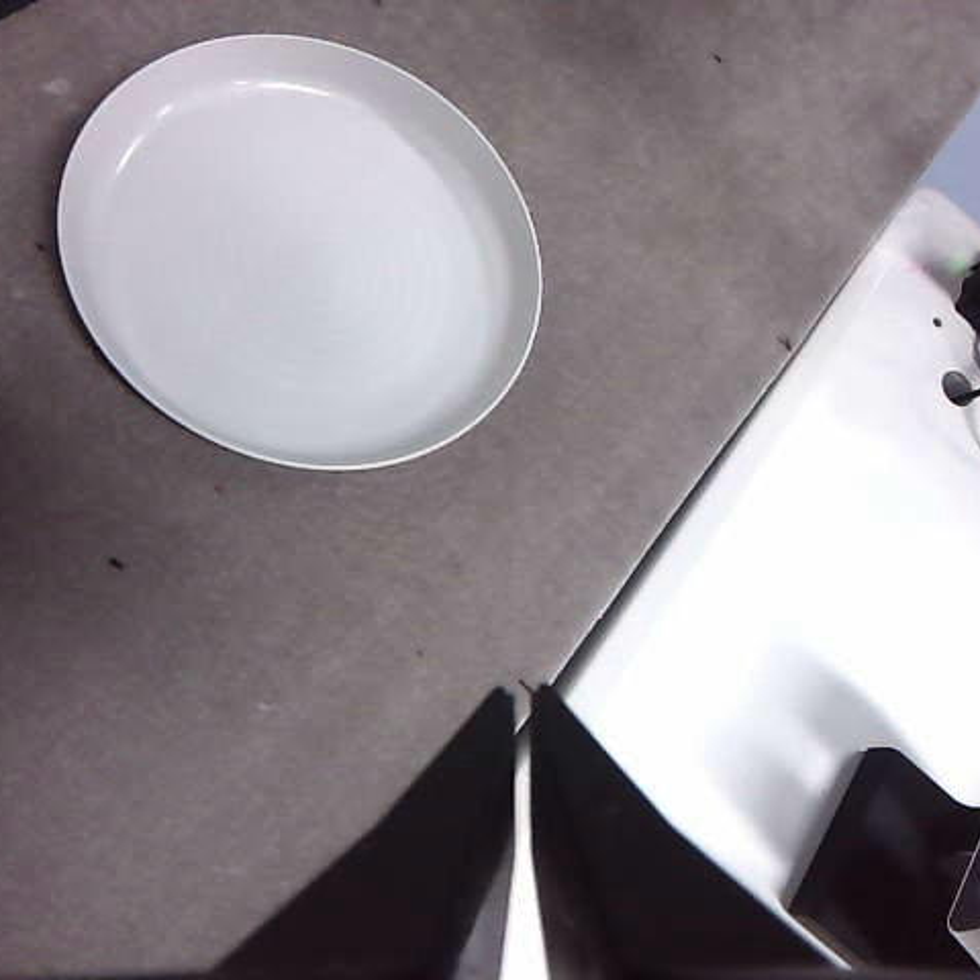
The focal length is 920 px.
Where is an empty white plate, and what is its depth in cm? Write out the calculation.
Pixel: (301, 246)
Edges: (93, 114), (507, 390)
Apparent size = √((507 − 93)² + (390 − 114)²) = 498 px
True size ≈ 18.7 cm
Depth = focal length × true size / apparent size = 920 × 18.7 / 498 = 34.5 cm
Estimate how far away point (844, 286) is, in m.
0.491
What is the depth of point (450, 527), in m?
0.375
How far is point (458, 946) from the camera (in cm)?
7.9
